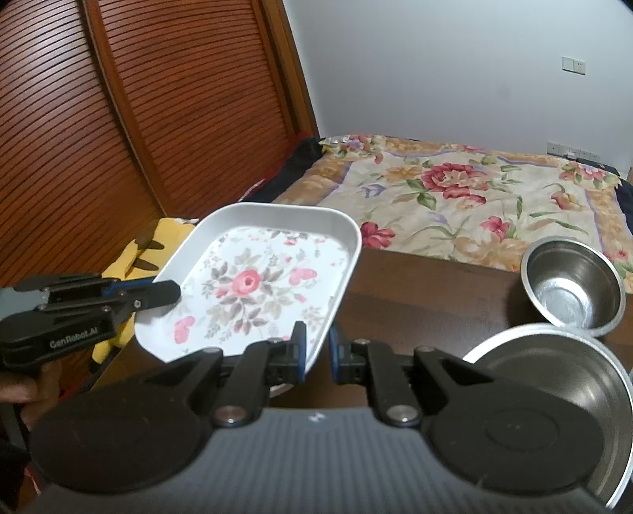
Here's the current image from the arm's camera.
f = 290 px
depth at the spot at pixel (83, 238) (cm) = 62.8
depth at the spot at pixel (238, 292) (cm) = 19.6
depth at the spot at pixel (171, 66) (cm) = 69.3
